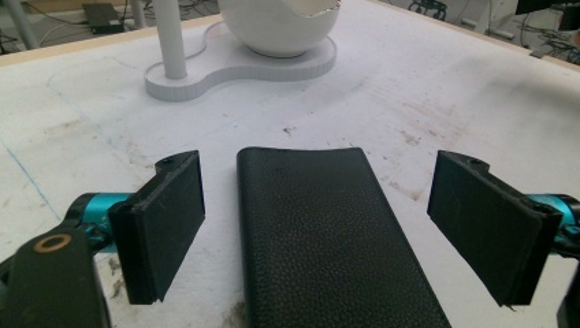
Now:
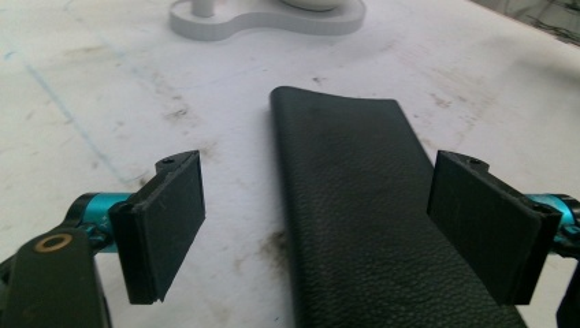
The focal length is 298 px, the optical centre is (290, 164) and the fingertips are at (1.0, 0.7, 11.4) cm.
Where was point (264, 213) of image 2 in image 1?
[229, 283]
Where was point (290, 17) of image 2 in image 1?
[262, 67]
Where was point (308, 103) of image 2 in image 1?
[272, 162]
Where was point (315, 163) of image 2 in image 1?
[274, 229]
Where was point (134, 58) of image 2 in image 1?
[110, 128]
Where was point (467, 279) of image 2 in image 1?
out of view
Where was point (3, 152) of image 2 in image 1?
out of view
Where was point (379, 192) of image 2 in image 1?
[338, 253]
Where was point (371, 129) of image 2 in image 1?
[333, 183]
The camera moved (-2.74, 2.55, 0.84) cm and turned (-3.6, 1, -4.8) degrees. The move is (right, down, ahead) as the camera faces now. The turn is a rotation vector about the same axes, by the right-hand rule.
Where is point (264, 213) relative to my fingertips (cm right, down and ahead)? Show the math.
Match in image 1: (229, 283)
Lens distortion: small
Without the rotation = (229, 283) rotated by (3.6, -1, 4.8) degrees = (216, 257)
Parallax in x = 216 - 264 = -48 px
Pixels from centre = 216 - 290 = -74 px
Depth = (focal length · move right - pixels from centre · move ahead) / parallax = (298 · (-2.74) - (-74) · 0.84) / (-48) = (-816.52 - (-62.16)) / (-48) = -754.36 / (-48) = 15.7 cm
Right of the camera = (x - centre x) · depth / focal length = (264 - 290) · 15.7 / 298 = -1.4 cm
Down from the camera = (y - centre y) · depth / focal length = (213 - 164) · 15.7 / 298 = 2.6 cm
Offset = (right, down, depth) - fingertips = (-1.4, 2.6, 15.7) - (1.0, 0.7, 11.4) = (-2.4, 1.9, 4.3) cm
Would the fingertips close on that exact spot? no
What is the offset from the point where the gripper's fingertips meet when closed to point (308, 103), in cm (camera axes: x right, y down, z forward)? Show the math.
Match in image 1: (272, 162)
Lens distortion: small
Without the rotation = (272, 162) rotated by (3.6, -1, 4.8) degrees = (268, 142)
Parallax in x = 268 - 308 = -40 px
Pixels from centre = 268 - 290 = -22 px
Depth = (focal length · move right - pixels from centre · move ahead) / parallax = (298 · (-2.74) - (-22) · 0.84) / (-40) = (-816.52 - (-18.48)) / (-40) = -798.04 / (-40) = 20.0 cm
Right of the camera = (x - centre x) · depth / focal length = (308 - 290) · 20.0 / 298 = 1.2 cm
Down from the camera = (y - centre y) · depth / focal length = (103 - 164) · 20.0 / 298 = -4.1 cm
Offset = (right, down, depth) - fingertips = (1.2, -4.1, 20.0) - (1.0, 0.7, 11.4) = (0.2, -4.8, 8.6) cm
Would the fingertips close on that exact spot? no
